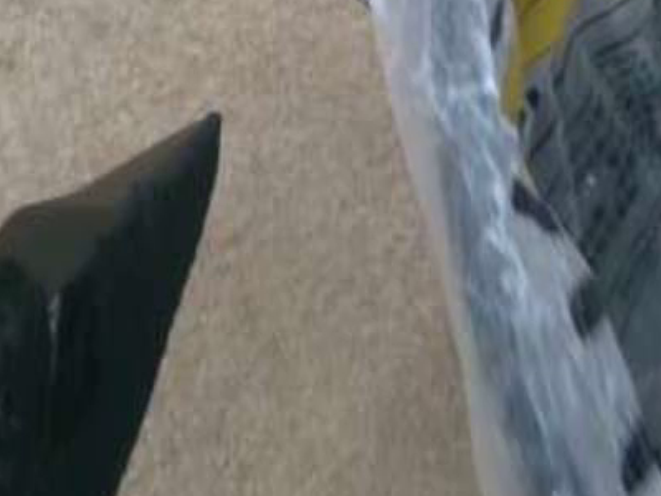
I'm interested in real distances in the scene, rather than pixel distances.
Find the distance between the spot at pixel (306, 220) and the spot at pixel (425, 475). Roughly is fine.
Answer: ~4 in.
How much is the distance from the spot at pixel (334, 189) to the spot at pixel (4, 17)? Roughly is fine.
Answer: ~6 in.
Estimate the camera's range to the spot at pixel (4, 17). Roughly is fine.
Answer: ~16 in.
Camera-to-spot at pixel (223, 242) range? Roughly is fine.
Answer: ~15 in.
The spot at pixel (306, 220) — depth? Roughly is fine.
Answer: ~14 in.
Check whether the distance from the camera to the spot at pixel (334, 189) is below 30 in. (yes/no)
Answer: Yes.
